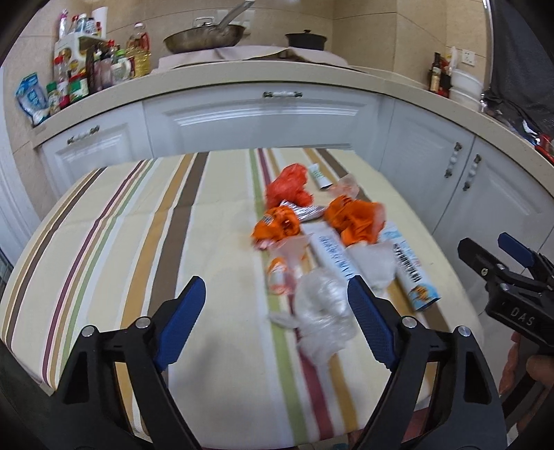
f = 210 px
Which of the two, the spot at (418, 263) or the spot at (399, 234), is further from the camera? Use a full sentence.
Comparing the spot at (418, 263) with the spot at (399, 234), the object at greater depth is the spot at (399, 234).
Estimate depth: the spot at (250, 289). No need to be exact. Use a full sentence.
The spot at (250, 289) is at a depth of 8 inches.
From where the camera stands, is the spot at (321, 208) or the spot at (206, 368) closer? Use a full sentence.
Of the spot at (321, 208) and the spot at (206, 368), the one in front from the camera's view is the spot at (206, 368).
